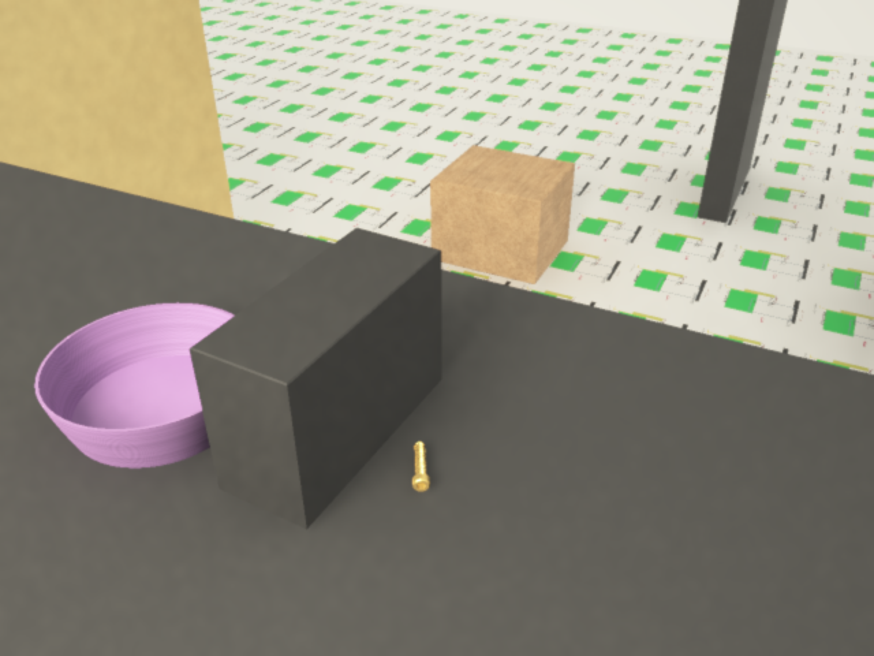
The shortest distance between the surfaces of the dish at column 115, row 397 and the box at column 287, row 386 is 0.6 in.
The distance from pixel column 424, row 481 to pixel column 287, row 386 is 4.3 in.
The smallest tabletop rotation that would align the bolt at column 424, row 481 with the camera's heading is 2 degrees.
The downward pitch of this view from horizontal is 34 degrees.
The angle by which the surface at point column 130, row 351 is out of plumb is 18 degrees.
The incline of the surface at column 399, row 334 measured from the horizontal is 90 degrees.
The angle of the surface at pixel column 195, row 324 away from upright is 15 degrees.
